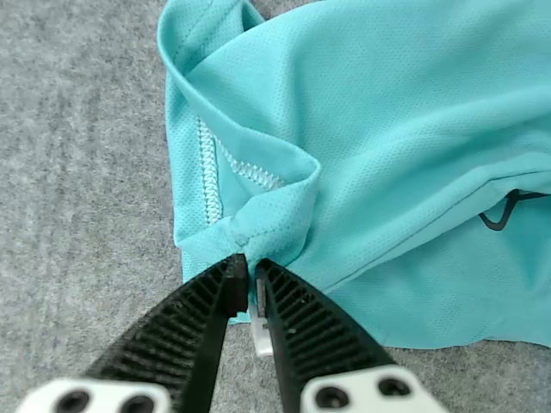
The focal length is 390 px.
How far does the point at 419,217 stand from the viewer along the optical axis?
0.496ft

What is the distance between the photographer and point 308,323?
0.096m

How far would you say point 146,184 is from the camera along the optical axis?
17.4 centimetres

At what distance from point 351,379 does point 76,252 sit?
0.143m

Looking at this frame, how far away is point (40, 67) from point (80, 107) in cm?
2.3

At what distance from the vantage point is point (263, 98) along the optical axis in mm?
152

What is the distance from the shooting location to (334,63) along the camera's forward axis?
0.149m

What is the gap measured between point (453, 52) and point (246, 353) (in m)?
0.153

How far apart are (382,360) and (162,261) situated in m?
0.118

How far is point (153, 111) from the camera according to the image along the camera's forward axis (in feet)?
0.559

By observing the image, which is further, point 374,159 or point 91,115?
point 91,115

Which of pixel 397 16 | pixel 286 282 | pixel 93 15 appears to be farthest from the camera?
pixel 93 15

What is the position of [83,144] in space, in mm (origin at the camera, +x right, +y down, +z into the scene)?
(-79, -26, 171)

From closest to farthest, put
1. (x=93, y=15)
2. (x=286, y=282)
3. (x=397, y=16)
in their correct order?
(x=286, y=282), (x=397, y=16), (x=93, y=15)

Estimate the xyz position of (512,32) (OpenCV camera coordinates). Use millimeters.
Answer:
(93, -64, 147)

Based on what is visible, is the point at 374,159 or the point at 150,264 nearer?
the point at 374,159

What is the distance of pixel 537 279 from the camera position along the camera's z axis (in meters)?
0.165

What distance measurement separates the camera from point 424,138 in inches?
5.81

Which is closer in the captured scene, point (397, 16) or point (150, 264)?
point (397, 16)

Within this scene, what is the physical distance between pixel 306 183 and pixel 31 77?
0.127m

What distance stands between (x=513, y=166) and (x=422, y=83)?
0.047m

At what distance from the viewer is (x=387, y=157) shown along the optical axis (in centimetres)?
14.8

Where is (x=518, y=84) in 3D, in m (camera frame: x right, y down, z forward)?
(0.098, -0.046, 0.152)
